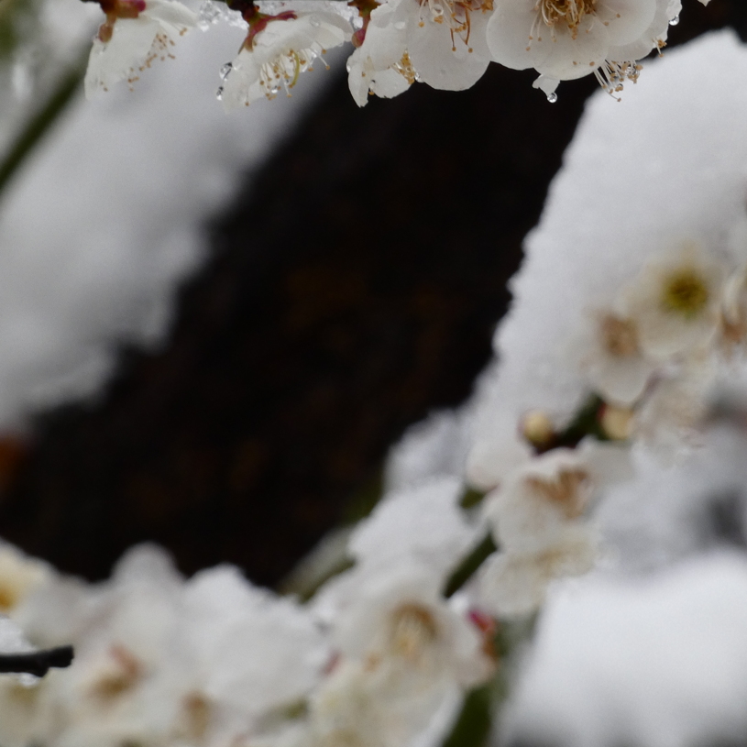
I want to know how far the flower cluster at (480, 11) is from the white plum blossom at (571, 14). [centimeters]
1.3
